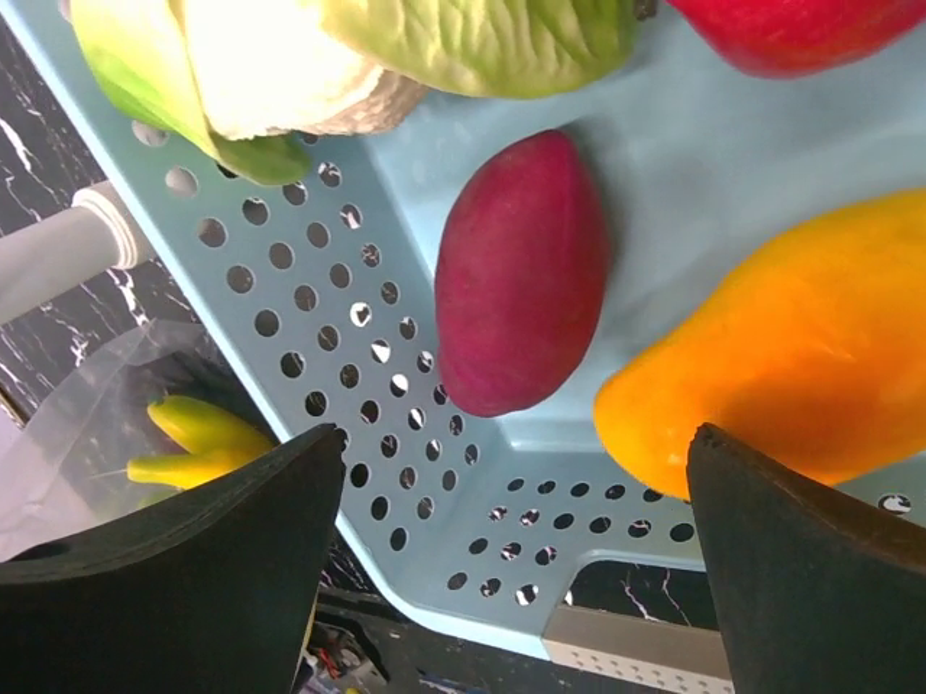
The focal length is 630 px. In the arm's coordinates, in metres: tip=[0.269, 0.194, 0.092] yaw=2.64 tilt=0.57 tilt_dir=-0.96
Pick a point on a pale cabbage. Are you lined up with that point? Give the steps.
Pale cabbage: pixel (343, 60)
Where the gripper would land: (585, 346)
Offset right in the image ≈ -0.034 m
Offset up in the image ≈ 0.079 m
Image right, in the arm's axes = (cos(yaw), sin(yaw)) = (cos(2.64), sin(2.64)) = (-0.877, 0.481)
Image up, in the arm's axes = (-sin(yaw), cos(yaw)) = (-0.481, -0.877)
Move = offset right * image right + offset up * image up = -0.034 * (-0.877, 0.481) + 0.079 * (-0.481, -0.877) = (-0.008, -0.086) m
New position = tip + move = (0.269, 0.194) + (-0.008, -0.086) = (0.261, 0.108) m
Length of the move = sqrt((-0.008)^2 + (-0.086)^2) = 0.086 m
Lined up (within 0.02 m)? 0.086 >= 0.02, so no
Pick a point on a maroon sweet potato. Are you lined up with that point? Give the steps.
Maroon sweet potato: pixel (521, 276)
Where the gripper would land: (585, 346)
Offset right in the image ≈ -0.015 m
Offset up in the image ≈ 0.024 m
Image right, in the arm's axes = (cos(yaw), sin(yaw)) = (cos(2.64), sin(2.64)) = (-0.877, 0.481)
Image up, in the arm's axes = (-sin(yaw), cos(yaw)) = (-0.481, -0.877)
Move = offset right * image right + offset up * image up = -0.015 * (-0.877, 0.481) + 0.024 * (-0.481, -0.877) = (0.002, -0.028) m
New position = tip + move = (0.269, 0.194) + (0.002, -0.028) = (0.271, 0.166) m
Length of the move = sqrt(0.002^2 + (-0.028)^2) = 0.028 m
Lined up (within 0.02 m)? 0.028 >= 0.02, so no
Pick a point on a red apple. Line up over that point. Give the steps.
Red apple: pixel (796, 26)
Where the gripper would land: (585, 346)
Offset right in the image ≈ 0.040 m
Offset up in the image ≈ 0.089 m
Image right, in the arm's axes = (cos(yaw), sin(yaw)) = (cos(2.64), sin(2.64)) = (-0.877, 0.481)
Image up, in the arm's axes = (-sin(yaw), cos(yaw)) = (-0.481, -0.877)
Move = offset right * image right + offset up * image up = 0.040 * (-0.877, 0.481) + 0.089 * (-0.481, -0.877) = (-0.078, -0.059) m
New position = tip + move = (0.269, 0.194) + (-0.078, -0.059) = (0.191, 0.135) m
Length of the move = sqrt((-0.078)^2 + (-0.059)^2) = 0.098 m
Already lined up (within 0.02 m)? 0.098 >= 0.02, so no
